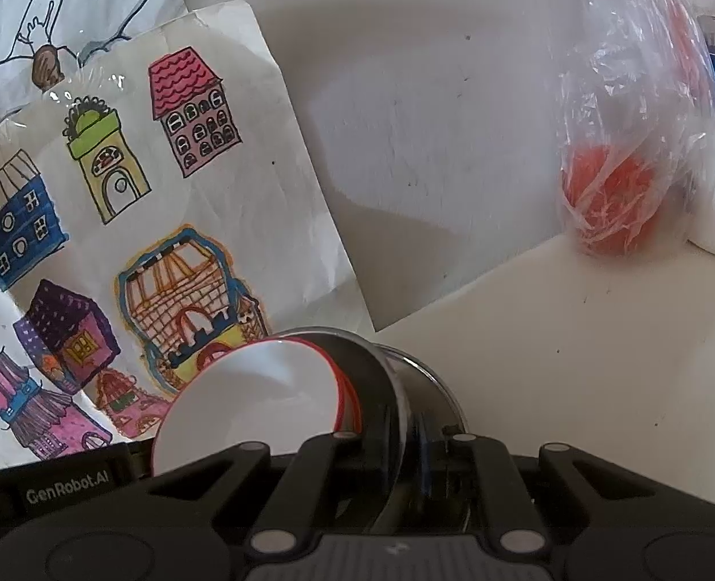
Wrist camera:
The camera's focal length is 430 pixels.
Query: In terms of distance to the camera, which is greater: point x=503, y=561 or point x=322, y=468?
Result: point x=322, y=468
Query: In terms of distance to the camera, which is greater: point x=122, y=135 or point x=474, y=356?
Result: point x=474, y=356
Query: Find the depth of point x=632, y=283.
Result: 8.9 inches
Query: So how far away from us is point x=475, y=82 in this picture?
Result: 9.1 inches
